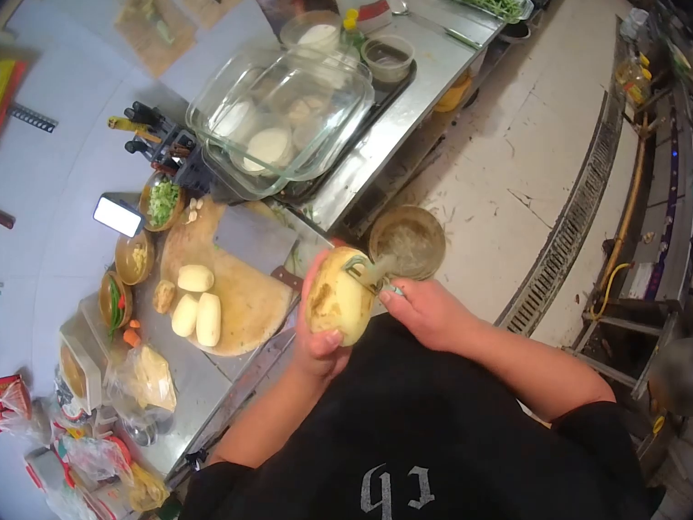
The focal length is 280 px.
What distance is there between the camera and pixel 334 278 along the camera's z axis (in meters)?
0.30

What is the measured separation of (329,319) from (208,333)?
48.6 cm

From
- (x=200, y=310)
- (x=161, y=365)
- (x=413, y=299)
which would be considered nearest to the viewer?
(x=413, y=299)

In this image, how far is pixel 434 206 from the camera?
1418 millimetres

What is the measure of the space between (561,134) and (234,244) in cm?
200.9

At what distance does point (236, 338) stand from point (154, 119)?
0.59 m

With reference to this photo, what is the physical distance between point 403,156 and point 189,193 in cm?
78.5

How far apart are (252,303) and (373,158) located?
18.03 inches

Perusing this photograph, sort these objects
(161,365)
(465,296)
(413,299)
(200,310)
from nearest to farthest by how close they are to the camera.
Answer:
(413,299)
(200,310)
(161,365)
(465,296)

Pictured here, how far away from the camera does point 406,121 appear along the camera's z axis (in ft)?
2.17

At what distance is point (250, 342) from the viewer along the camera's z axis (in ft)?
2.11

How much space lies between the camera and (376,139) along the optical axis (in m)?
0.66

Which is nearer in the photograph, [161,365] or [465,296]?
[161,365]

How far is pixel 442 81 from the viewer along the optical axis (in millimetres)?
624

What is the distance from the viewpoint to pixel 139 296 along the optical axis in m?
0.74

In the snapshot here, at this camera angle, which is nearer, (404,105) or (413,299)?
(413,299)

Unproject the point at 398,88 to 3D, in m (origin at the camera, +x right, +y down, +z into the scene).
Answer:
(0.138, -0.460, 0.642)

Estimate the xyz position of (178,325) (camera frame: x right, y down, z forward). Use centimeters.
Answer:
(-44.5, 17.1, 63.5)

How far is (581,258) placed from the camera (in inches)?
48.96

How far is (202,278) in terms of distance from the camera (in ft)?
2.08

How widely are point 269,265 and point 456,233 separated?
1070 mm

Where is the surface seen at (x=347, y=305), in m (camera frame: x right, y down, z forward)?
(0.001, 0.045, 0.281)
